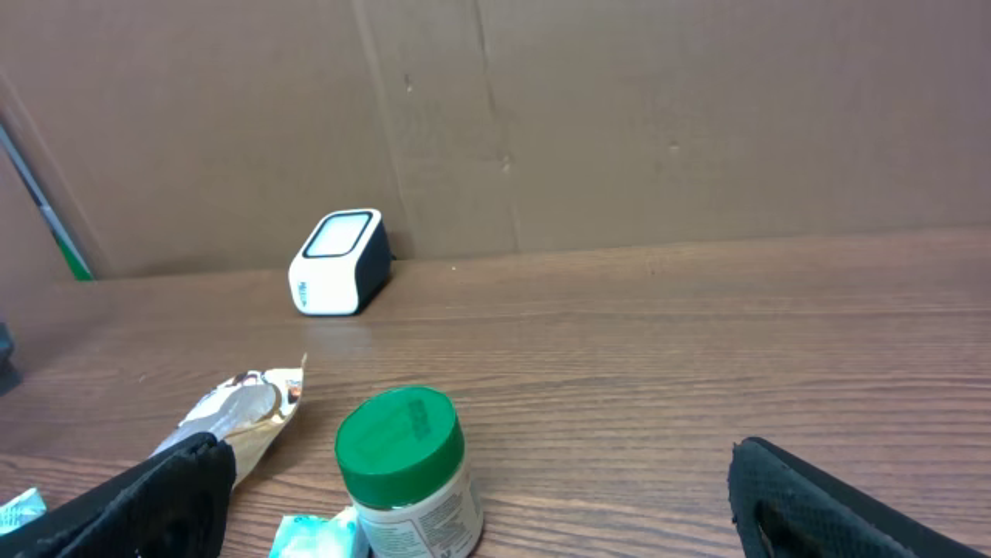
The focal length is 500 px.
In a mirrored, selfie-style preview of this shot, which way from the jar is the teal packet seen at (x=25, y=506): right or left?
right
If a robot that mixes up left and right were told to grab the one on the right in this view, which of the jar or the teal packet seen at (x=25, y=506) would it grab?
the teal packet
